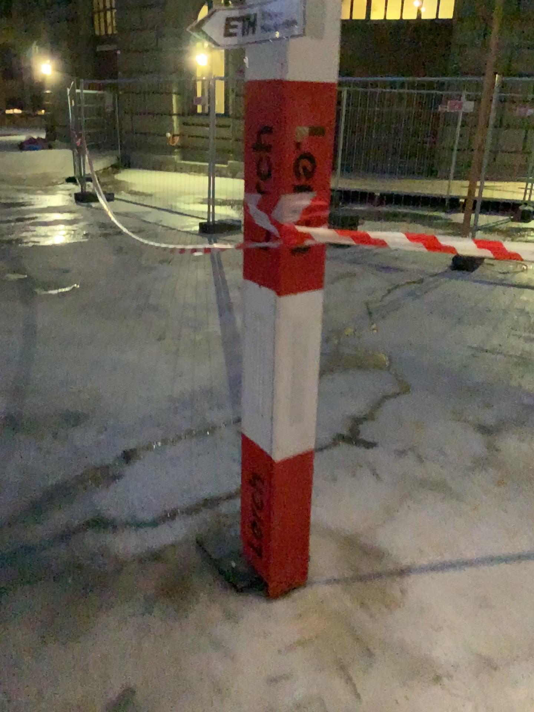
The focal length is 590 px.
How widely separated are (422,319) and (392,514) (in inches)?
110

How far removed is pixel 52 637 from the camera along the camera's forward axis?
1.74m

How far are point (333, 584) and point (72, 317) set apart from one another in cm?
322

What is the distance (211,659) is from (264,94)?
59.9 inches

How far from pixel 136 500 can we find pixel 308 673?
39.5 inches

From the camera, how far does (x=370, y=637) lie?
1799 mm

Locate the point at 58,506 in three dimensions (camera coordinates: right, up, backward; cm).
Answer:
(-81, -62, -232)

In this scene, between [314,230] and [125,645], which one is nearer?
[314,230]

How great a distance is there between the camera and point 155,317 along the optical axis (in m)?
4.70

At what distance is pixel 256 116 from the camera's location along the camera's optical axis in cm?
139

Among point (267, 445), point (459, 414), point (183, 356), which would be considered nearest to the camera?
point (267, 445)

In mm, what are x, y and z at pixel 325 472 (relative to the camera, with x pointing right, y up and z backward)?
(267, -558, -2646)

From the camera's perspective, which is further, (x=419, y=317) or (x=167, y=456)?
(x=419, y=317)

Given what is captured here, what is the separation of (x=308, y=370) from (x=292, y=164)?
554mm

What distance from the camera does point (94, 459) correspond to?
265 cm

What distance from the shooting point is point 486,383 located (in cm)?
370

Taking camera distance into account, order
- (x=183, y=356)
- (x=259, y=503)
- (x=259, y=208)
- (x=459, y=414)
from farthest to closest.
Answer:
(x=183, y=356)
(x=459, y=414)
(x=259, y=503)
(x=259, y=208)

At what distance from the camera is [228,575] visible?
2002mm

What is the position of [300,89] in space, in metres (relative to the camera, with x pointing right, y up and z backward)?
(0.08, 0.59, -1.35)

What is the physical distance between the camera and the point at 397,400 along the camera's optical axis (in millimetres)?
3404

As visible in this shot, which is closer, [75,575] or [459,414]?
[75,575]

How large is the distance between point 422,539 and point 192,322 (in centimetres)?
280

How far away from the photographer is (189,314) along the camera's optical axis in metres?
4.84
